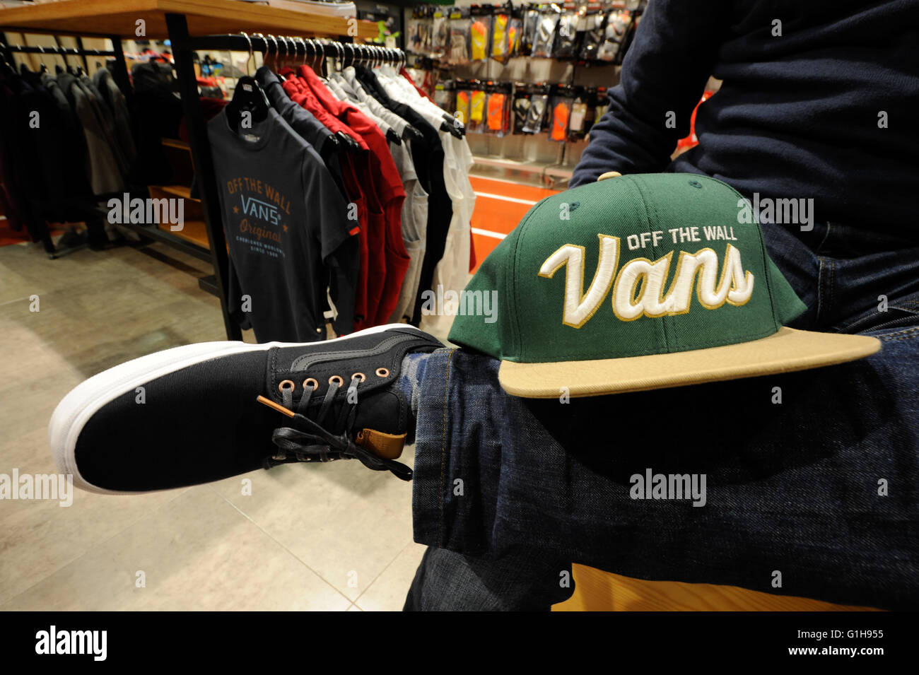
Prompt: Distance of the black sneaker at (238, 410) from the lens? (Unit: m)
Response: 0.362

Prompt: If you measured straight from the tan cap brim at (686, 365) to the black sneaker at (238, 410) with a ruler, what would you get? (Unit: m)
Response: 0.276

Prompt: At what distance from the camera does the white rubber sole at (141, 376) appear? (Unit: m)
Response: 0.352

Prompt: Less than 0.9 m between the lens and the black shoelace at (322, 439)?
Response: yes

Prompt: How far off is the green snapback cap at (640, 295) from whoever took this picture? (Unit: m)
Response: 0.295

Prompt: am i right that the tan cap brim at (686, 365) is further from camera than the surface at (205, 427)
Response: no

